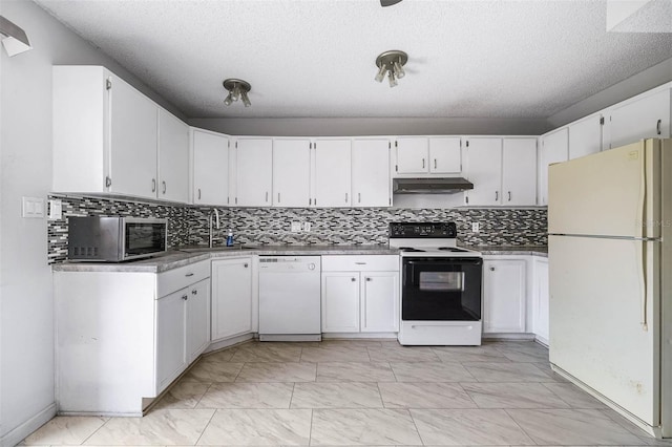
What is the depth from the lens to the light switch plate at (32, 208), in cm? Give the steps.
Opposite edges: (21, 207), (45, 207)
True span across the line of sight: about 13.7 cm
Span in pixels = 45 - 21 = 24 px
Focal length: about 310 px
Distance = focal length * true span / span in pixels = 310 * 13.7 / 24 = 177.0 cm
